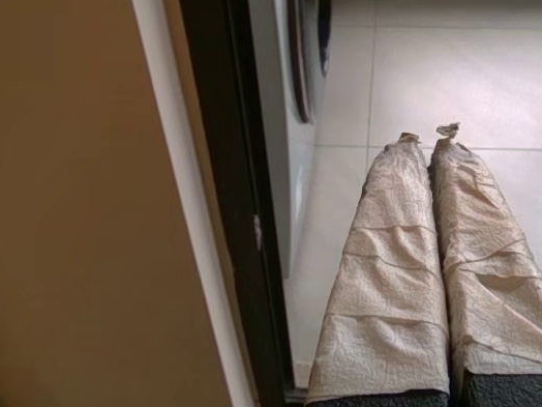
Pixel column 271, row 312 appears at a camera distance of 828 mm.
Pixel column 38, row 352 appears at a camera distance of 776 mm.
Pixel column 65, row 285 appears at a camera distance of 686 mm.
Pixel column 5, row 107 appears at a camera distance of 545 mm.
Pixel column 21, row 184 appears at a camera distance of 600 mm.
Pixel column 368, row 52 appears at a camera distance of 1995 mm.
